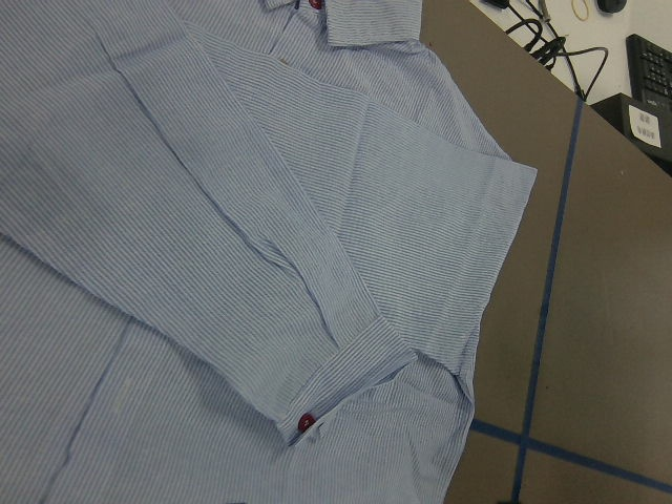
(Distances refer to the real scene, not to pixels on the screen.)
The straight-line distance between the point at [263, 319] and the point at [660, 36] is one hundred two centimetres.
The straight-line distance between the point at [462, 364] and the point at [81, 420] is twenty-nine centimetres.
The straight-line distance between the point at [213, 181] and the point at [438, 58] is twenty-five centimetres.
The depth of the point at [263, 319] is thirty-three centimetres.
The point at [318, 62] has a depth from the camera of thirty-nine centimetres.
The point at [438, 58] has a depth from the camera of forty-five centimetres.
The depth of the point at [213, 181] is thirty-three centimetres.
